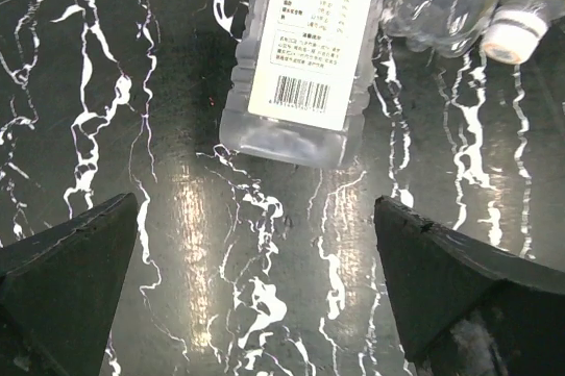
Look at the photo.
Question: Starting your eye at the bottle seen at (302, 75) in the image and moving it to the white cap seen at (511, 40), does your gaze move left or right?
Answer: Right

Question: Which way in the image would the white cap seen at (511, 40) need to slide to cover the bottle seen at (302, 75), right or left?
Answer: Left

